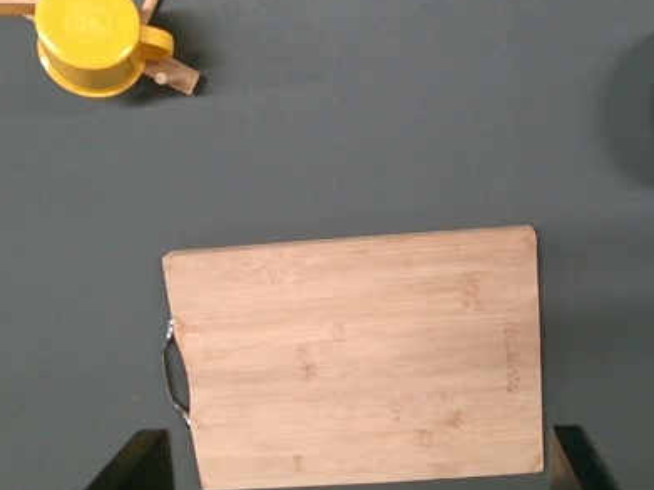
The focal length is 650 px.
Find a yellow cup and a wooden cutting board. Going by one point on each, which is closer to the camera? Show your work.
Yellow cup: at (96, 45), depth ≈ 44.8 cm
Wooden cutting board: at (368, 358), depth ≈ 59.2 cm
Depths: 44.8 < 59.2
Closer to the camera: yellow cup
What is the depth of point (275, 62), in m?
0.550
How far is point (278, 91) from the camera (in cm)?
55.5
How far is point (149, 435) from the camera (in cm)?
14.3
